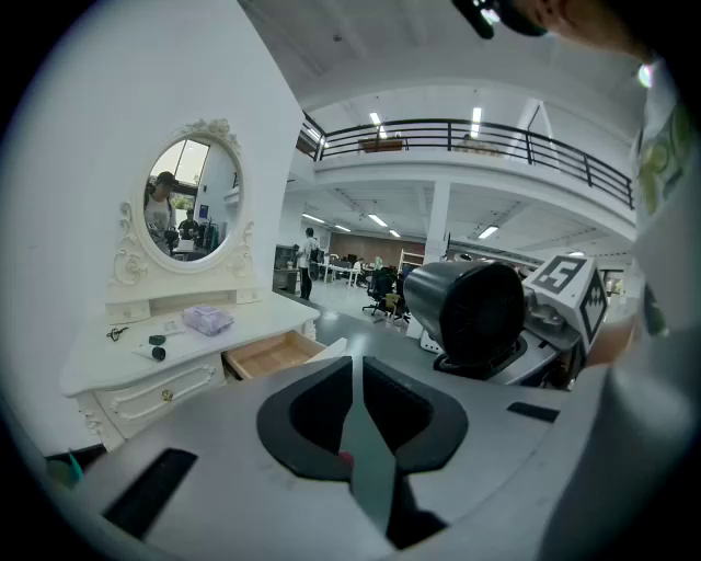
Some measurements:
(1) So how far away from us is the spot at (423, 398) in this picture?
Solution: Approx. 5.8 centimetres.
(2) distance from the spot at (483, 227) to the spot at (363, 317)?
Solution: Approx. 382.2 centimetres.
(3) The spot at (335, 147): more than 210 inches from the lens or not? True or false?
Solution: False.
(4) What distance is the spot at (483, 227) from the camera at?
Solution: Approx. 351.4 centimetres.
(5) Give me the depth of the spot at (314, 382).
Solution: Approx. 7.2 centimetres.
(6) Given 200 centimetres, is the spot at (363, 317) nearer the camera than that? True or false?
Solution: False.
